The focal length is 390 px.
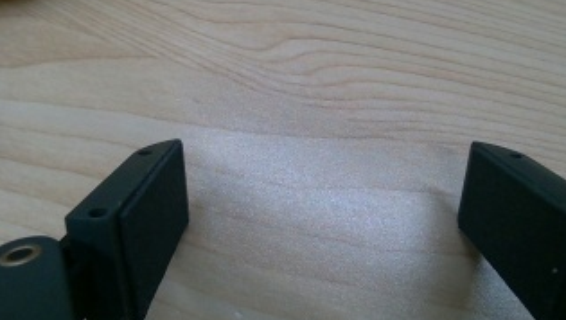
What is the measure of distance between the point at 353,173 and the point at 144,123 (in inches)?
2.48

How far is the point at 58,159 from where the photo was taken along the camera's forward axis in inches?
4.42

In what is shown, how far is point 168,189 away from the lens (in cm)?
8.0

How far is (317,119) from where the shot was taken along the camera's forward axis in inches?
4.59

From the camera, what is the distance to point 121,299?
63 mm

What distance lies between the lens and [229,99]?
0.395ft

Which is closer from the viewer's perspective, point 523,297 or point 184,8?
point 523,297

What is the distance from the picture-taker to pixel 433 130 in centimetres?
11.5

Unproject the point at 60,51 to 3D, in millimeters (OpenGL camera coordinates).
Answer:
(-74, 36, -130)

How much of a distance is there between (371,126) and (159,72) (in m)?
0.069

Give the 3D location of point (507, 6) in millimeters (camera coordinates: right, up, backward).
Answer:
(81, 56, -137)

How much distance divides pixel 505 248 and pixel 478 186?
14 mm

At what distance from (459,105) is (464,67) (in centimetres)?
1.6

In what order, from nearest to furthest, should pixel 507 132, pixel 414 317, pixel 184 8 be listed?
1. pixel 414 317
2. pixel 507 132
3. pixel 184 8

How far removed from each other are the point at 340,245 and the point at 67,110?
0.090 meters

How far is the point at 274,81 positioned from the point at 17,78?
0.269 feet

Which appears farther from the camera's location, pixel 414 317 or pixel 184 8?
pixel 184 8

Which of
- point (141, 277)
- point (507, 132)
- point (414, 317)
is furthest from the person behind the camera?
point (507, 132)

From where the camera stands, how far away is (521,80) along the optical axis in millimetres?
123

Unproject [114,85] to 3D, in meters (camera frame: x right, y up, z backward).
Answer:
(-0.053, 0.024, -0.124)

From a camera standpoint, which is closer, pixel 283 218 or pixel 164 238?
pixel 164 238

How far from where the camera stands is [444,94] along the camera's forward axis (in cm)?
12.0

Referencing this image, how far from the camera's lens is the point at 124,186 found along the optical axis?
70 mm
